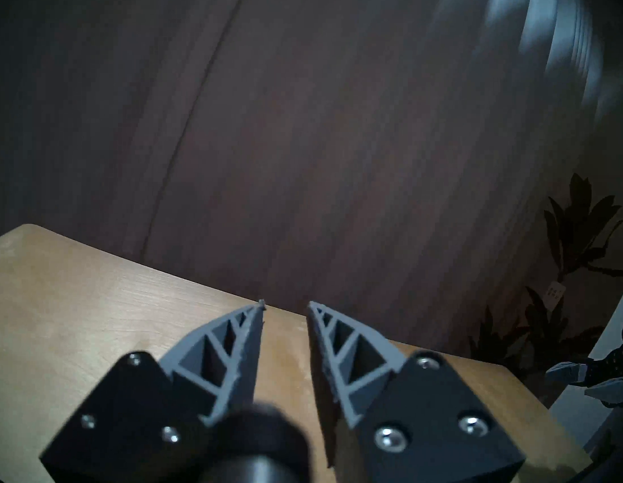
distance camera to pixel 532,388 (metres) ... 1.174
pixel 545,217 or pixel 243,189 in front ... pixel 243,189
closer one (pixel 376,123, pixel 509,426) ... pixel 509,426
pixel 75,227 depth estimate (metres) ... 0.824
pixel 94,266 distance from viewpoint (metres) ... 0.353
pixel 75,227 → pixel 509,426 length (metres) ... 1.326
